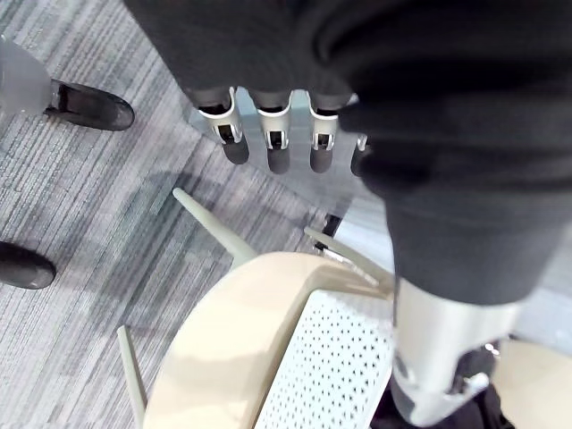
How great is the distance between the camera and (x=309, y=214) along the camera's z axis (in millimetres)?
844

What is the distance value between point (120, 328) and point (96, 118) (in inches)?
17.61

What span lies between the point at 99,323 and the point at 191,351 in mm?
472

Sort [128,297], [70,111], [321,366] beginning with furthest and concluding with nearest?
[128,297], [70,111], [321,366]

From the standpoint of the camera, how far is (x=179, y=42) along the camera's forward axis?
0.07 m

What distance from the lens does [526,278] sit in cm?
5.5

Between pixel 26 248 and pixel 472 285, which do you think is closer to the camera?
pixel 472 285

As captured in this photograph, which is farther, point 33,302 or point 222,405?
point 33,302

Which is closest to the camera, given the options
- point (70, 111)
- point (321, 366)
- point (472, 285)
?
point (472, 285)

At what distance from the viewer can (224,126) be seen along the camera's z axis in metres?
0.14

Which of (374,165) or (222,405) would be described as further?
(222,405)

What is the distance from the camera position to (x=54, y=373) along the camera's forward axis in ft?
1.85

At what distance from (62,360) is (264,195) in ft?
1.89

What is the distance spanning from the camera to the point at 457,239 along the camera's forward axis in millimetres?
57

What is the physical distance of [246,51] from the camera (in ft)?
0.23

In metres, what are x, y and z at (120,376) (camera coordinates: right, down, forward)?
(-0.411, 0.362, 0.645)

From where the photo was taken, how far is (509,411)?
1.246ft

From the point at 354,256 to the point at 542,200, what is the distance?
61.4cm

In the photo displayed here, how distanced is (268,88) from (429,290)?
0.08 meters

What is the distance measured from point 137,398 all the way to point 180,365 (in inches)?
11.29

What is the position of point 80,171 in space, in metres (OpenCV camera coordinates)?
(-0.402, -0.103, 0.512)

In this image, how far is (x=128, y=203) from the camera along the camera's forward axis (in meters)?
0.57

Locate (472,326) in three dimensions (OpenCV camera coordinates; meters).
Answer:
(0.045, 0.025, 0.067)
